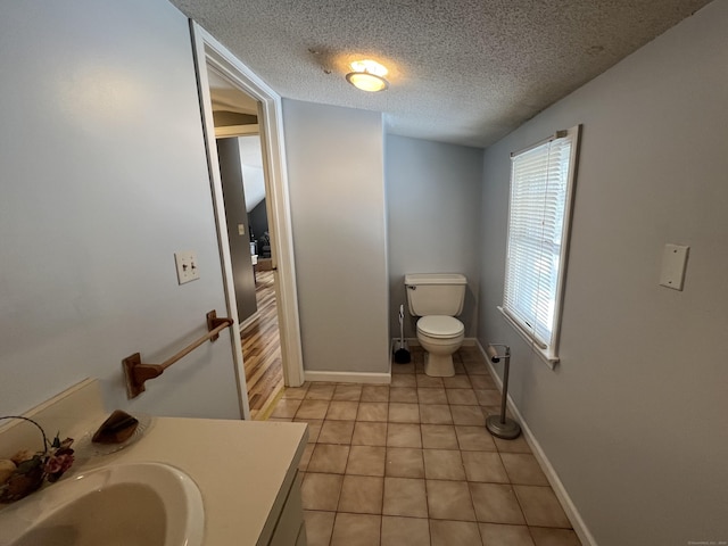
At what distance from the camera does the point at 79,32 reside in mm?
771

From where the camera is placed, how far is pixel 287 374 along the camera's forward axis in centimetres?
250

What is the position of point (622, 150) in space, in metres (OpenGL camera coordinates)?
(0.88, 0.41, -1.06)

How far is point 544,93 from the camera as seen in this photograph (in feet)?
4.66

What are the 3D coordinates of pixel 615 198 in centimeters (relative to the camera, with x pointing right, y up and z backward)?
(89, 26, -110)

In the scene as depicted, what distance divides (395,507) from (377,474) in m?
0.20

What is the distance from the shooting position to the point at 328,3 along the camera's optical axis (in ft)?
3.14

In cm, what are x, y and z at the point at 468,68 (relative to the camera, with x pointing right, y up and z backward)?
(41, 81, -124)

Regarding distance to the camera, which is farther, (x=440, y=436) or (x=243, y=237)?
(x=243, y=237)

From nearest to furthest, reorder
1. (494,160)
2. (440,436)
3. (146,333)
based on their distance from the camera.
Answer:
(146,333) → (440,436) → (494,160)

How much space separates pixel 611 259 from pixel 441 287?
1602 millimetres

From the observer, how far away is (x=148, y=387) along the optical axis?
99 cm

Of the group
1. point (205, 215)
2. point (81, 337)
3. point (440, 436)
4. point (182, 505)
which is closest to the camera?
point (182, 505)

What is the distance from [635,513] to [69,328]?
1.75m

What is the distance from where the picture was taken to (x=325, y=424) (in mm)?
2064

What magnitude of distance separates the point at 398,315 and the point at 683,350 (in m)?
2.27

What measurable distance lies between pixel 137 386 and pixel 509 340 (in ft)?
6.84

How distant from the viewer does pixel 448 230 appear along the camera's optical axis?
2867mm

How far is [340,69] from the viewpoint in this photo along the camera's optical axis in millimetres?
1467

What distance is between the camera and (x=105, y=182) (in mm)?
841

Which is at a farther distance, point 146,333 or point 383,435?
point 383,435

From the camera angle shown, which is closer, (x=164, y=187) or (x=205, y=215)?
(x=164, y=187)

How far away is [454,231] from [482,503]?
80.2 inches
